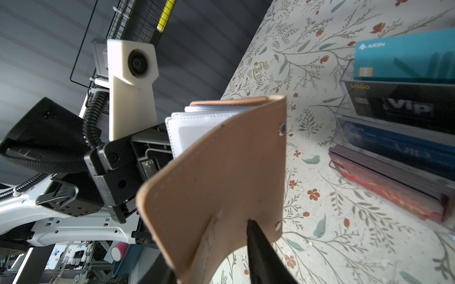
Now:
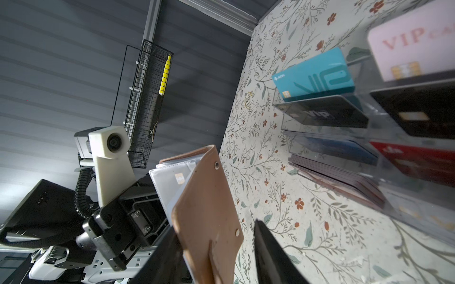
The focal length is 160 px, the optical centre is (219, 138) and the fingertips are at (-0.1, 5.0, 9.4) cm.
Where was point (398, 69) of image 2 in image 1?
out of view
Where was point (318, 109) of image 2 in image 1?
[418, 100]
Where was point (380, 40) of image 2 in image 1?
out of view
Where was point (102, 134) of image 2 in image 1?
[124, 46]
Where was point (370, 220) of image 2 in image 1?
[407, 229]
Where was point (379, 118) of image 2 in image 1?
out of view
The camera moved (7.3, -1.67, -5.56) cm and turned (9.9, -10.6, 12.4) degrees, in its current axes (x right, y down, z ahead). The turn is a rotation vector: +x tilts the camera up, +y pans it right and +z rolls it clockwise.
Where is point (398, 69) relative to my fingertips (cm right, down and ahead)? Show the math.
Match in image 1: out of view, so can't triangulate
Depth by eye ≈ 9.3 cm
Right of the camera ≈ 10.5 cm
Down from the camera ≈ -3.8 cm
From the fingertips = (right, down, depth) − fingertips = (10.5, -3.8, 9.3) − (-0.1, 5.0, 9.4) = (10.6, -8.8, -0.1) cm
Would the fingertips close on that exact spot? no
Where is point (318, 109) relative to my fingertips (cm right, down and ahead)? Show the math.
Match in image 1: (418, 100)
Lens distortion: small
With the camera's turn undone = (418, 100) rotated by (-9.9, 10.6, -12.4) degrees = (485, 66)
Shift in x = 485 − 318 = 167 px
Pixels from centre = 485 − 219 = 266 px
Depth = (focal length × move right − pixels from centre × move ahead) / shift = (160 × 7.3 − 266 × (-5.56)) / 167 = (1168 − (-1478.96)) / 167 = 2646.96 / 167 = 15.9 cm
Right of the camera ≈ 9.9 cm
Down from the camera ≈ -2.7 cm
From the fingertips = (right, down, depth) − fingertips = (9.9, -2.7, 15.9) − (-0.1, 5.0, 9.4) = (10.0, -7.7, 6.5) cm
Would the fingertips close on that exact spot? no
